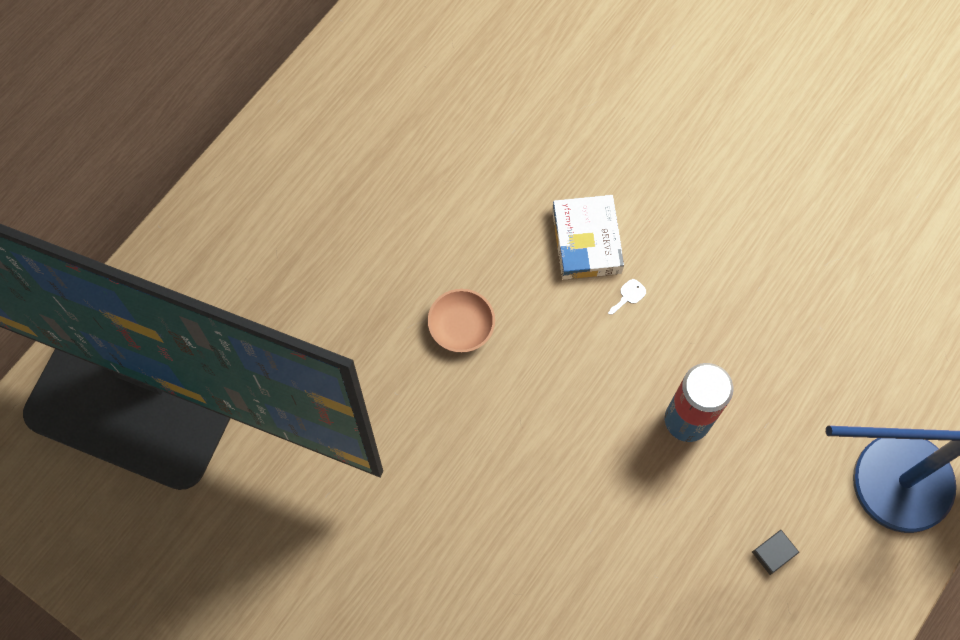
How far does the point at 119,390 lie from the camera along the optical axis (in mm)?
1431

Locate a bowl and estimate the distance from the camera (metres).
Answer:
(461, 320), 1.470 metres

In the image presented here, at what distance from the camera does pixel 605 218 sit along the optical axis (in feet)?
4.890

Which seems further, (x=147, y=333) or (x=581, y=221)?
(x=581, y=221)

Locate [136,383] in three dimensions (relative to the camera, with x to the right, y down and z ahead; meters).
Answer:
(-0.386, 0.071, 1.423)

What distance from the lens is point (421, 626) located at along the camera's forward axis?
53.41 inches

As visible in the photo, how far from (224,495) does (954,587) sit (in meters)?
1.235

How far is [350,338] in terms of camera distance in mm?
1465

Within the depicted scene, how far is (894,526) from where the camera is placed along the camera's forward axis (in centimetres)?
138.5

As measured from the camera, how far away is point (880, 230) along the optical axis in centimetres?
151.8

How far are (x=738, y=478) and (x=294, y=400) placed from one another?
542 mm

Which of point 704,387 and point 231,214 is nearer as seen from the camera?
point 704,387

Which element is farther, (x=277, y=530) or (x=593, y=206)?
(x=593, y=206)

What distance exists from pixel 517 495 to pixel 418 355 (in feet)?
0.649

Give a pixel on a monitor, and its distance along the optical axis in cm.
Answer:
[171, 362], 119.5 cm

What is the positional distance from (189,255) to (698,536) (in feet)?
2.202

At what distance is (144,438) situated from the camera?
1.413 meters

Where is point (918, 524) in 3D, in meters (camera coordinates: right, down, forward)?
(0.479, 0.223, 1.385)

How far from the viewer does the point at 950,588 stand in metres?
2.024
